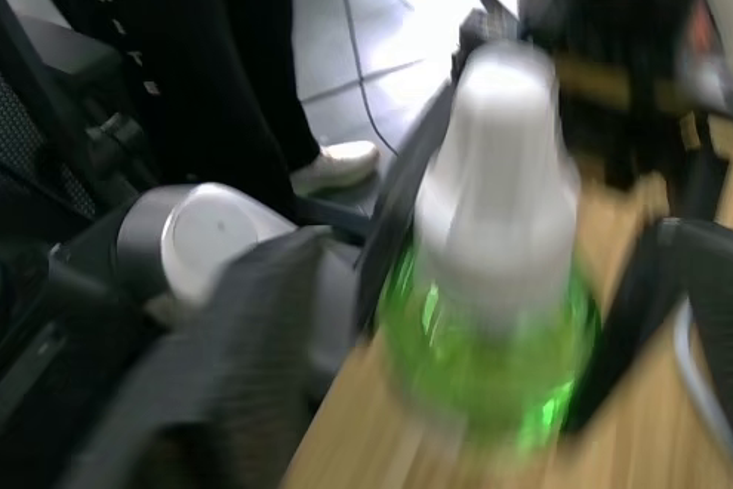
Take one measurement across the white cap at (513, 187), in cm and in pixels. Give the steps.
Real span ≈ 2.6 cm
Endpoints: (424, 178), (577, 195)
Span in the image = √((577 - 424)² + (195 - 178)²) = 154 px
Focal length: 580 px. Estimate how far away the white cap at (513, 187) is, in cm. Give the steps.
Depth = focal length × real span / span in the image = 580 × 2.6 / 154 = 9.8 cm
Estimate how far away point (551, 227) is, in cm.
9.2
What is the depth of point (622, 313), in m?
0.117
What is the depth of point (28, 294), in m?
0.313
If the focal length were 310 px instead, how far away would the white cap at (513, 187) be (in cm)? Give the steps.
Depth = focal length × real span / span in the image = 310 × 2.6 / 154 = 5.2 cm
